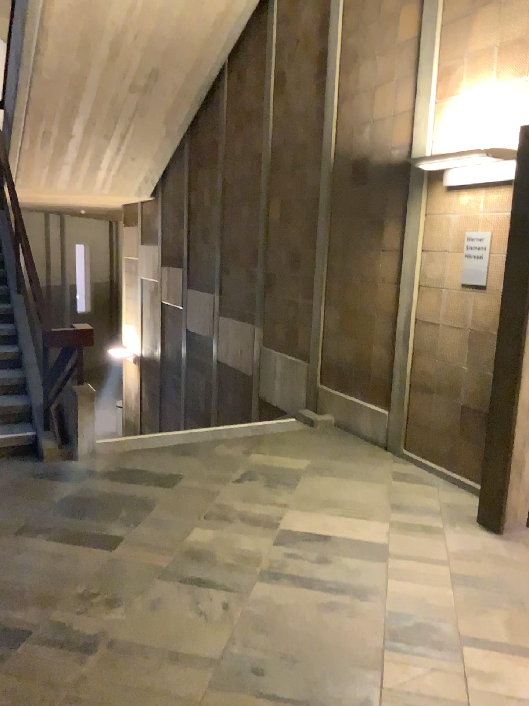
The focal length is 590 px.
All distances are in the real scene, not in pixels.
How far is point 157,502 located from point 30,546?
778 mm

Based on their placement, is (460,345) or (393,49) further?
(393,49)

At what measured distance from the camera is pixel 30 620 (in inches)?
94.2

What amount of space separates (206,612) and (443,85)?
3.57 m

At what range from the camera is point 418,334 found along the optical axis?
14.3 ft

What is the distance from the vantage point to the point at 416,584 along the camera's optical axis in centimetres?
276

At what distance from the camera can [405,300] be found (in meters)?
4.42

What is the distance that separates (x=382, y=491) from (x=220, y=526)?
3.86 feet

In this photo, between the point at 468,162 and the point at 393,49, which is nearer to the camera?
the point at 468,162

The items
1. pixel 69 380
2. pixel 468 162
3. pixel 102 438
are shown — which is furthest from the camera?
pixel 102 438

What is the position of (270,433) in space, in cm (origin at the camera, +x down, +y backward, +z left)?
(74, -494, -6)

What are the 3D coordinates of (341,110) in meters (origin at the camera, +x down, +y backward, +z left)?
(-1.97, -4.92, -0.66)

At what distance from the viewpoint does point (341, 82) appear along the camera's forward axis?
4.91m

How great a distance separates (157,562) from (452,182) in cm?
300

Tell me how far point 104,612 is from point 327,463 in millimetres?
2169

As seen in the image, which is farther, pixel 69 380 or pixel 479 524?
pixel 69 380

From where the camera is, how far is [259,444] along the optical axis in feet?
15.2

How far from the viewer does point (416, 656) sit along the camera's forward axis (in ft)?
7.43

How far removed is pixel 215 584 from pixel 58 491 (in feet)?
4.63

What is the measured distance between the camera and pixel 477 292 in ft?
12.6

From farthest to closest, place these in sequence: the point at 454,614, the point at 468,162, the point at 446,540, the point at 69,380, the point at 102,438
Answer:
the point at 102,438
the point at 69,380
the point at 468,162
the point at 446,540
the point at 454,614

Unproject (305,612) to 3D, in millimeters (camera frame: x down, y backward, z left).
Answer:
(1144, -2516, -182)

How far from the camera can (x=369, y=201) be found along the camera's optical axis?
4.77 meters
